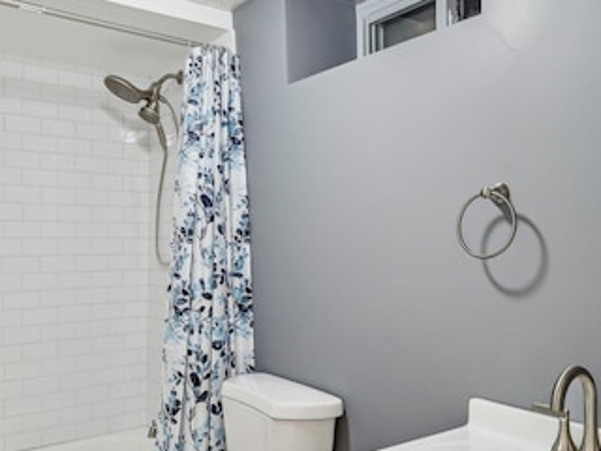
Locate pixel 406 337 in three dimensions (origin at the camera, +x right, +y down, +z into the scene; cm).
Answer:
(30, 32, 174)

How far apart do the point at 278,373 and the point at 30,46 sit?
176cm

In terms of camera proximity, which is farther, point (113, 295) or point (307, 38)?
point (113, 295)

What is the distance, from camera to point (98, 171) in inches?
116

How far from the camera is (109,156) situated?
2.97 metres

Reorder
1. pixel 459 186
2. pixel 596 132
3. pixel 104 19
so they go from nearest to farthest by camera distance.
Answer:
pixel 596 132 < pixel 459 186 < pixel 104 19

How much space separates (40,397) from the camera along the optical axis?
272cm

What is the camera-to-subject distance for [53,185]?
9.19 ft

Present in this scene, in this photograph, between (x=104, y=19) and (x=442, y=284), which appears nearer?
(x=442, y=284)

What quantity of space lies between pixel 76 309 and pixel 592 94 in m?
2.39

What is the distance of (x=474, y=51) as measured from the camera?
62.5 inches

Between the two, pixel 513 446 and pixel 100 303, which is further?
pixel 100 303

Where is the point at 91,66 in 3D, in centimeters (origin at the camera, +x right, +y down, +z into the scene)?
(-102, -77, 290)

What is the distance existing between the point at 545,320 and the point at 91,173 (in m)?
2.24

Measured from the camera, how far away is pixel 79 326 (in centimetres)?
286

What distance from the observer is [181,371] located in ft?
7.20

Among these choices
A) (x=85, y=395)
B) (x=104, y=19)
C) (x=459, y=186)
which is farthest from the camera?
(x=85, y=395)

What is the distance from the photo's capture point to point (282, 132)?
2.21 metres

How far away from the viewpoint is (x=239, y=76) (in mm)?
2406

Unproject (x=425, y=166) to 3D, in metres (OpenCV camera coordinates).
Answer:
(0.35, -0.16, 1.70)

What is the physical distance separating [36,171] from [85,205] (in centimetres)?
27

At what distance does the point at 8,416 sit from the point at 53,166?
3.81 feet

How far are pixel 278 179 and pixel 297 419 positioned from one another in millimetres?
865
